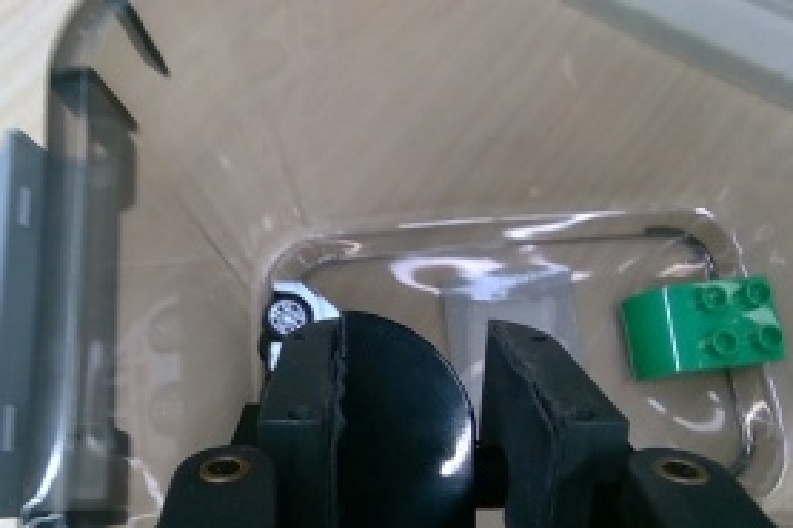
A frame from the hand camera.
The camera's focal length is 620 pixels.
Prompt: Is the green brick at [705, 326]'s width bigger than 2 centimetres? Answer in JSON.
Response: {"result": true}

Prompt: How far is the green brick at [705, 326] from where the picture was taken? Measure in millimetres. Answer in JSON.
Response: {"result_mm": 221}

